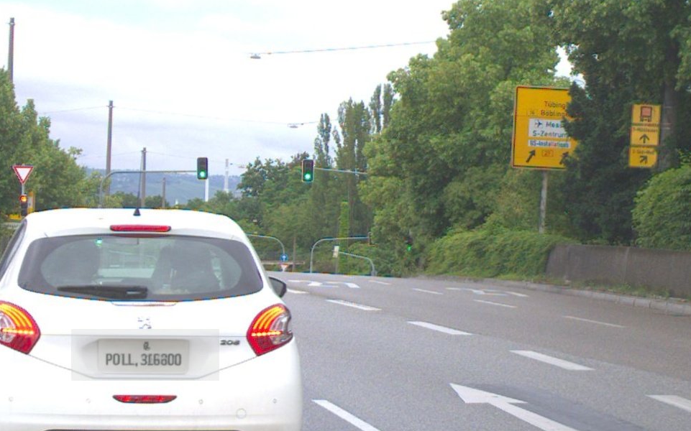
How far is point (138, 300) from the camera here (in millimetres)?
11746

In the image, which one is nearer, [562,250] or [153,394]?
[153,394]

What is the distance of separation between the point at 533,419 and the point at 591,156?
42.7m

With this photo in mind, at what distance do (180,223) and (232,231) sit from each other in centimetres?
46

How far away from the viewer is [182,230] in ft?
40.9

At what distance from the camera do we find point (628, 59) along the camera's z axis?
4883cm

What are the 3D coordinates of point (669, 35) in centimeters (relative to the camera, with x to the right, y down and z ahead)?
(634, -349, 4838)

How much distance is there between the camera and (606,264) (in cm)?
5075

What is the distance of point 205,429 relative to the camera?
1176 centimetres

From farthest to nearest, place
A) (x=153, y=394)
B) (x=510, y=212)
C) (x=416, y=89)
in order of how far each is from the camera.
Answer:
1. (x=416, y=89)
2. (x=510, y=212)
3. (x=153, y=394)

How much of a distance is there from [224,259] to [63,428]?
1.15 m

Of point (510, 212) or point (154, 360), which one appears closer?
point (154, 360)

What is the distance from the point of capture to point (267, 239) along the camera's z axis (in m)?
12.8

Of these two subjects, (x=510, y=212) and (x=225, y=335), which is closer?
(x=225, y=335)

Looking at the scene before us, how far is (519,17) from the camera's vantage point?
79068 mm

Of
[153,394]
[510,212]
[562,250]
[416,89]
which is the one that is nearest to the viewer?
[153,394]

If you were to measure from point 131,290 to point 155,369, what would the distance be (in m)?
0.39

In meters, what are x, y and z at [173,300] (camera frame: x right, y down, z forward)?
(-0.83, 0.41, 11.79)

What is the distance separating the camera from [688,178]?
52302 millimetres

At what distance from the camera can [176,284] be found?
39.2 feet

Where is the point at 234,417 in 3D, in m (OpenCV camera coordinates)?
(-0.53, 0.96, 11.78)

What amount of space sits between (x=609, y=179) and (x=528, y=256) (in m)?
3.49

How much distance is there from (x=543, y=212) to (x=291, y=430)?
5588 centimetres
